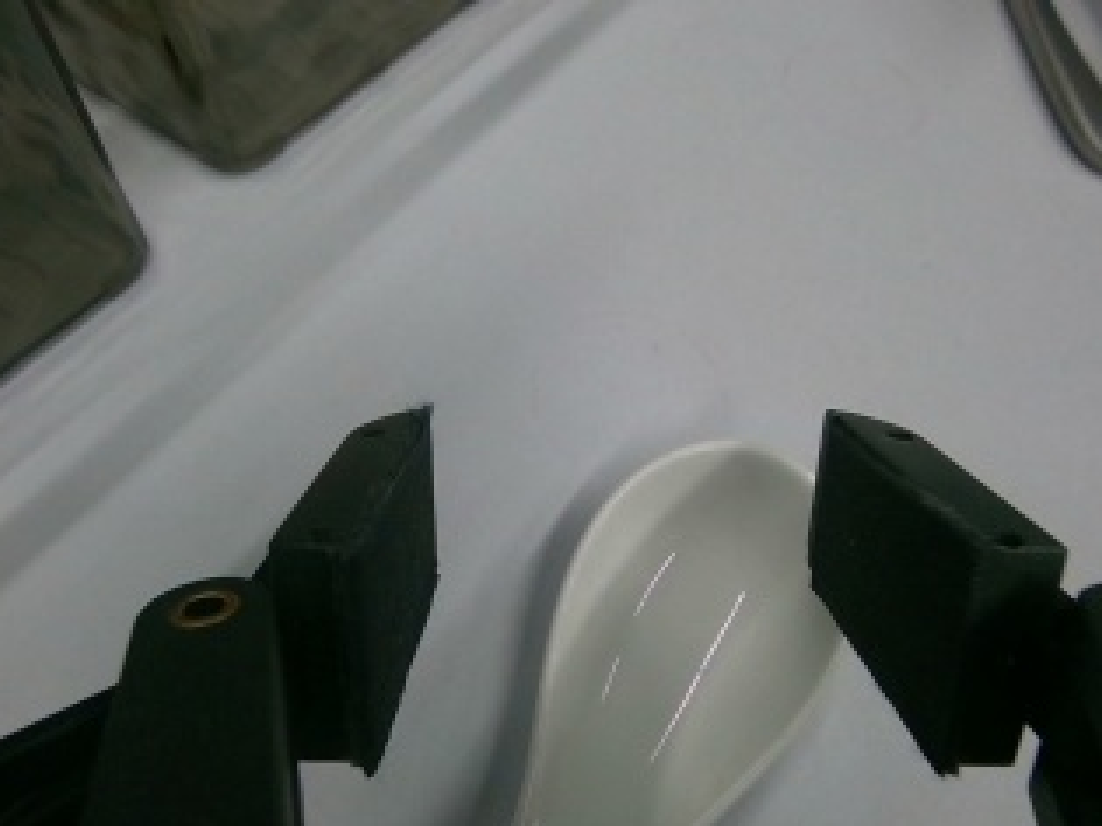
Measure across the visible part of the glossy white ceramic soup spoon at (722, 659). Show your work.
Actual size ≈ 4.0 cm
Edge pixels: (554, 626), (822, 679)
Size in the image = √((822 − 554)² + (679 − 626)²) = 273 px
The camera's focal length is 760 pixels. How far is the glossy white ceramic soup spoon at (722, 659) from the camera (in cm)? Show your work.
Distance from the camera = focal length × actual size ÷ size in the image = 760 × 4.0 ÷ 273 = 11.1 cm
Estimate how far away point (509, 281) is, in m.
0.160
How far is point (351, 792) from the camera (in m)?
0.111
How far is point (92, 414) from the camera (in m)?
0.136
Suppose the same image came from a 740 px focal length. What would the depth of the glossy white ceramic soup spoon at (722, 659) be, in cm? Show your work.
Distance from the camera = focal length × actual size ÷ size in the image = 740 × 4.0 ÷ 273 = 10.8 cm
